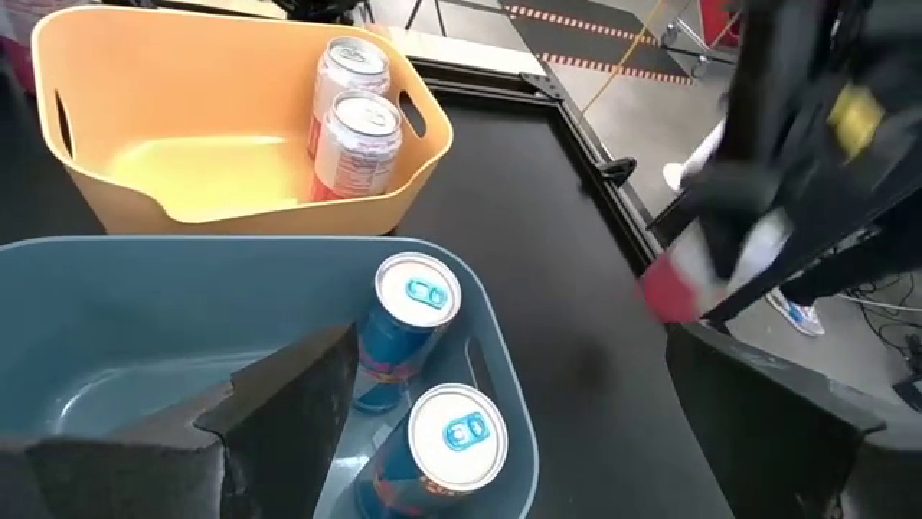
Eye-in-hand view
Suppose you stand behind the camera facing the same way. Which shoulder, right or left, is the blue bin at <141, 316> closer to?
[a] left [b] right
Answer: a
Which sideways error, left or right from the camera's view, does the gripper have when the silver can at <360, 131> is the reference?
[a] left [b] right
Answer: b
